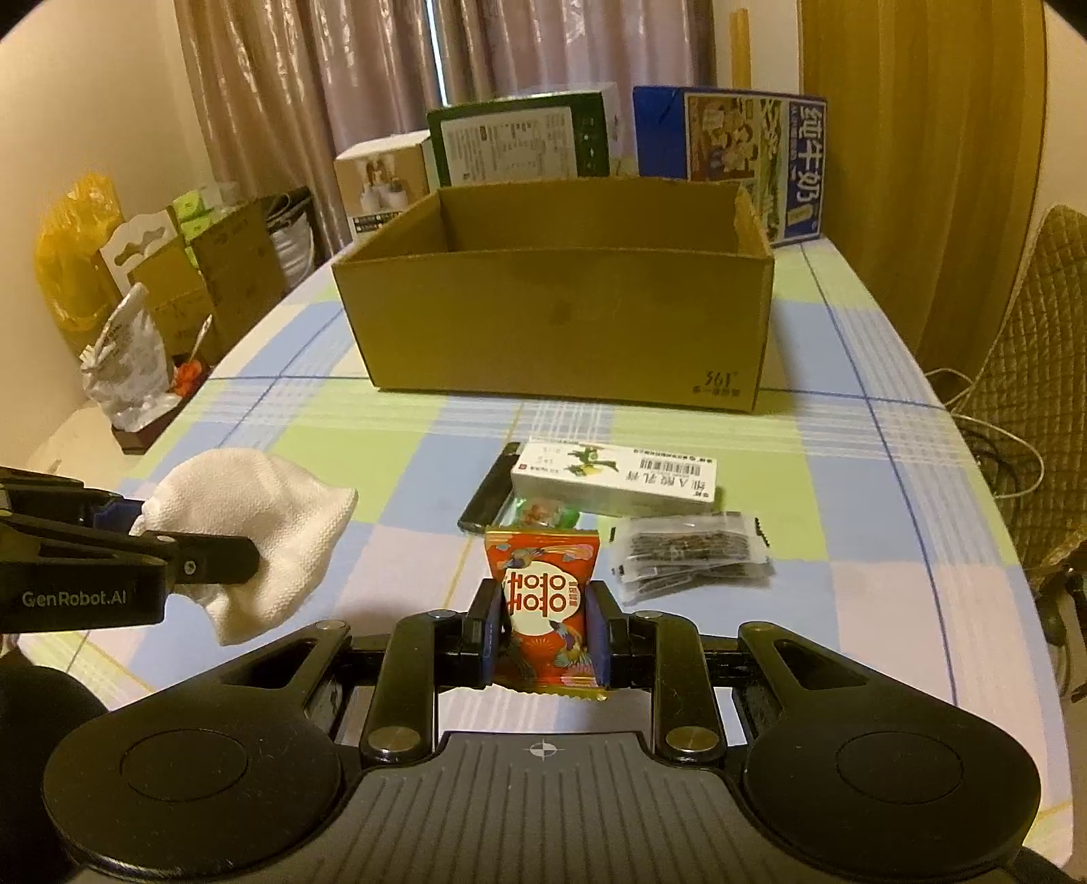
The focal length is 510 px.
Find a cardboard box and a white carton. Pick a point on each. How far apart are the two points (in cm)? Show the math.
Cardboard box: at (632, 290), depth ≈ 32.8 cm
White carton: at (594, 477), depth ≈ 31.2 cm
Offset in the image plane ≈ 13.0 cm
Depth offset = 32.8 - 31.2 = 1.6 cm
Straight-line distance = √(offset in the image plane² + depth offset²) = √(13.0² + 1.6²) = 13.1 cm
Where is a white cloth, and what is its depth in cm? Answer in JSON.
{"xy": [258, 495], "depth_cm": 18.8}
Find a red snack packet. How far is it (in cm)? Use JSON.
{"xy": [541, 569], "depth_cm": 14.8}
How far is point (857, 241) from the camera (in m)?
0.67
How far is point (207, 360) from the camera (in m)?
1.13
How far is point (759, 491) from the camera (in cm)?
32.4
